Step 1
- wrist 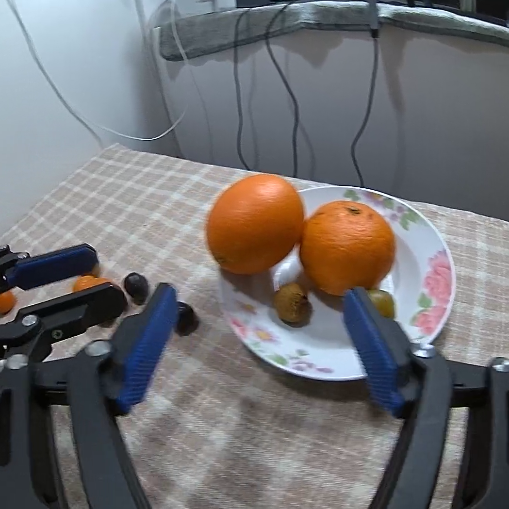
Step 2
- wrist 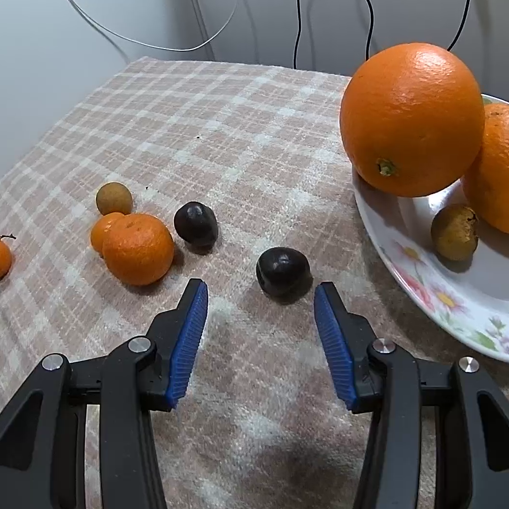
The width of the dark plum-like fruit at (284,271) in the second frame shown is 24 mm.
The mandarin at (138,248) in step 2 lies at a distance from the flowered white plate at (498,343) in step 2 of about 161 mm.
